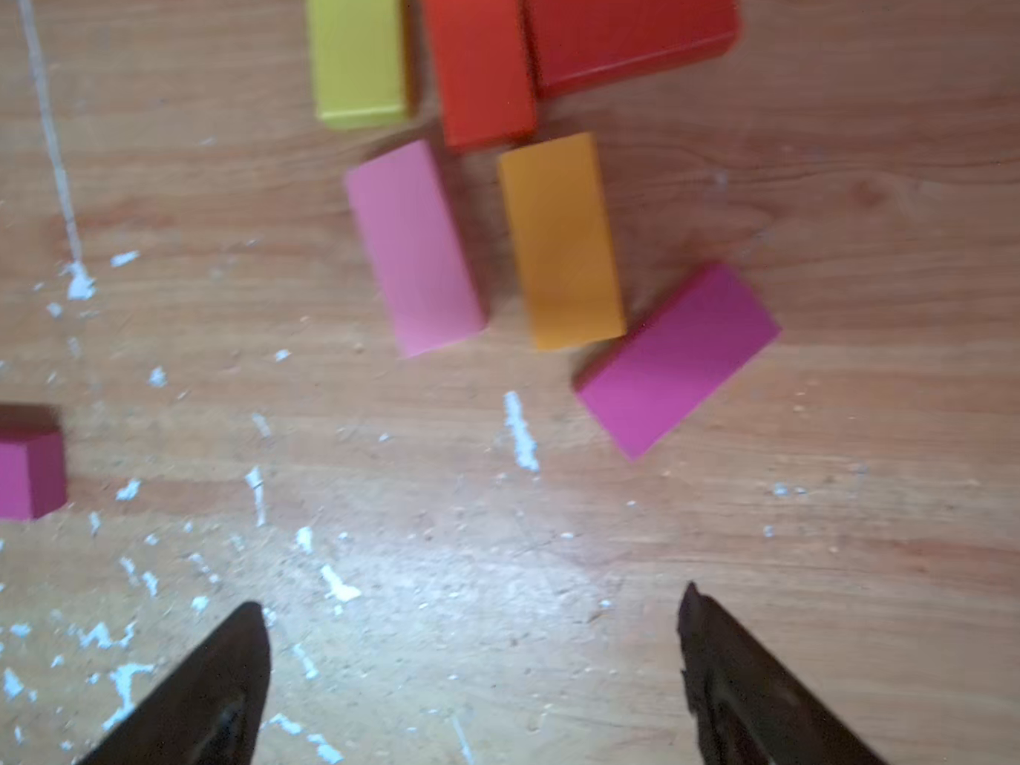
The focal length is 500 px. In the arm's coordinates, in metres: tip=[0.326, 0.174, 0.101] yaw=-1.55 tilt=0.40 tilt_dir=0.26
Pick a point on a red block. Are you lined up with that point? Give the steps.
Red block: pixel (641, 14)
Spot straight below the gripper: (503, 472)
Gap right in the image ≈ 0.041 m
Gap up in the image ≈ 0.139 m
Image right, in the arm's axes = (cos(yaw), sin(yaw)) = (cos(-1.55), sin(-1.55)) = (0.021, -1.000)
Image up, in the arm's axes = (-sin(yaw), cos(yaw)) = (1.000, 0.021)
Move = gap right × image right + gap up × image up = 0.041 × (0.021, -1.000) + 0.139 × (1.000, 0.021) = (0.140, -0.038) m
Goal = tip + move = (0.326, 0.174) + (0.140, -0.038) = (0.466, 0.136) m
Length of the move = √(0.140² + (-0.038)²) = 0.145 m
Lined up (within 0.02 m)? 0.145 ≥ 0.02, so no
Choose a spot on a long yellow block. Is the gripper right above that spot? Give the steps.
Long yellow block: pixel (551, 184)
Spot straight below the gripper: (503, 472)
Gap right in the image ≈ 0.015 m
Gap up in the image ≈ 0.093 m
Image right, in the arm's axes = (cos(yaw), sin(yaw)) = (cos(-1.55), sin(-1.55)) = (0.021, -1.000)
Image up, in the arm's axes = (-sin(yaw), cos(yaw)) = (1.000, 0.021)
Move = gap right × image right + gap up × image up = 0.015 × (0.021, -1.000) + 0.093 × (1.000, 0.021) = (0.093, -0.013) m
Goal = tip + move = (0.326, 0.174) + (0.093, -0.013) = (0.419, 0.161) m
Length of the move = √(0.093² + (-0.013)²) = 0.094 m
Lined up (within 0.02 m)? 0.094 ≥ 0.02, so no
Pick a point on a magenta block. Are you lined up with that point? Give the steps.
Magenta block: pixel (710, 329)
Spot straight below the gripper: (503, 472)
Gap right in the image ≈ 0.065 m
Gap up in the image ≈ 0.050 m
Image right, in the arm's axes = (cos(yaw), sin(yaw)) = (cos(-1.55), sin(-1.55)) = (0.021, -1.000)
Image up, in the arm's axes = (-sin(yaw), cos(yaw)) = (1.000, 0.021)
Move = gap right × image right + gap up × image up = 0.065 × (0.021, -1.000) + 0.050 × (1.000, 0.021) = (0.051, -0.064) m
Goal = tip + move = (0.326, 0.174) + (0.051, -0.064) = (0.377, 0.110) m
Length of the move = √(0.051² + (-0.064)²) = 0.082 m
Lined up (within 0.02 m)? 0.082 ≥ 0.02, so no
